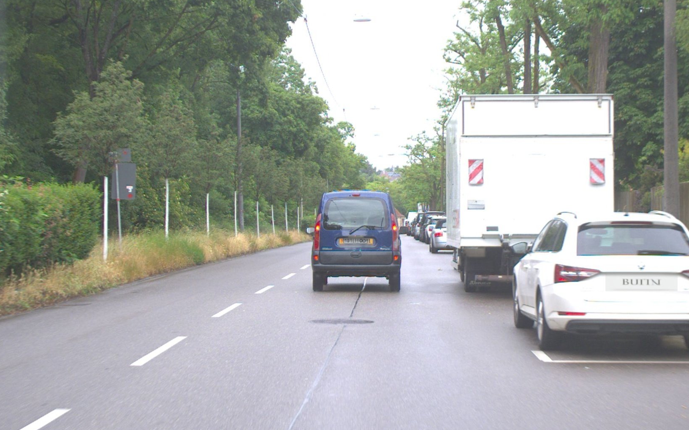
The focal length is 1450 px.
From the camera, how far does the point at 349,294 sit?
25.2 m

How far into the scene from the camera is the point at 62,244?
2547 centimetres

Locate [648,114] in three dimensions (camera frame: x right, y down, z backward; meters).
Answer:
(10.22, -3.36, -48.63)

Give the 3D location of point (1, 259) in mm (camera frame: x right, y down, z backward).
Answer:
(-5269, 674, -22219)

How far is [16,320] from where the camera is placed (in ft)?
68.8

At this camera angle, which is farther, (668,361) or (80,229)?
(80,229)

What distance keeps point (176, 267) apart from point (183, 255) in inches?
64.3

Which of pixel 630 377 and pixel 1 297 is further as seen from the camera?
pixel 1 297

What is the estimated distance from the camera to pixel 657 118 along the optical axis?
157 ft

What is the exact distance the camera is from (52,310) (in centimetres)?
2273

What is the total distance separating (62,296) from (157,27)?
34.7 metres

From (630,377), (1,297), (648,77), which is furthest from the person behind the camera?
(648,77)

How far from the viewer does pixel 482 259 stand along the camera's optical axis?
2391cm

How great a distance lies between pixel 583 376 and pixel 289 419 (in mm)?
3564

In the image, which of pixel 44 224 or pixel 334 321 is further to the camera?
pixel 44 224

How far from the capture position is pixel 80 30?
67.5 m

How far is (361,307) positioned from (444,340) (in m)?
5.19

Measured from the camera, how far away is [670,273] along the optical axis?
1429 cm

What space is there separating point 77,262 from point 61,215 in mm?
1665

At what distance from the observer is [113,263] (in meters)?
32.5

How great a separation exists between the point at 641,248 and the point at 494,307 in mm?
7739

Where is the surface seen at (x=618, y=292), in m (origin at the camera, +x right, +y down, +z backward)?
(2.72, 0.77, -14.36)

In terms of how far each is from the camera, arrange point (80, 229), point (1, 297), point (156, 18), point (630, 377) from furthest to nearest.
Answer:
point (156, 18) > point (80, 229) > point (1, 297) > point (630, 377)
